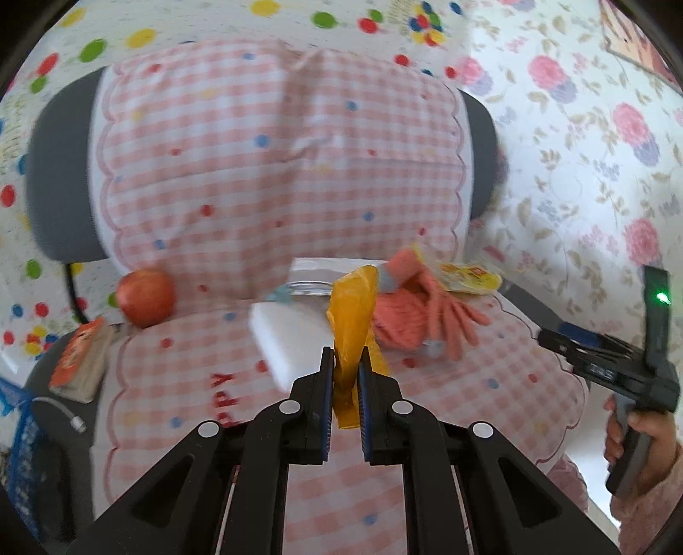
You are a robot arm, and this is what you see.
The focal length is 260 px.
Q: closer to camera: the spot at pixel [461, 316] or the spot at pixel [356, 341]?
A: the spot at pixel [356, 341]
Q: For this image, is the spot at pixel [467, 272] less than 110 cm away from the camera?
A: yes
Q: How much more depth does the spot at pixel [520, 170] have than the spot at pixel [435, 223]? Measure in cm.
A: 9.1 cm
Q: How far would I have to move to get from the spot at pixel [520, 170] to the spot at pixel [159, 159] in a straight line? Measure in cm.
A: 75.2 cm
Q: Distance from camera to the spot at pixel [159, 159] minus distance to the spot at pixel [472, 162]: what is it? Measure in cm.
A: -18.4 cm
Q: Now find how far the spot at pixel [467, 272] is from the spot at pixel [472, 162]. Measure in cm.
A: 20.5 cm
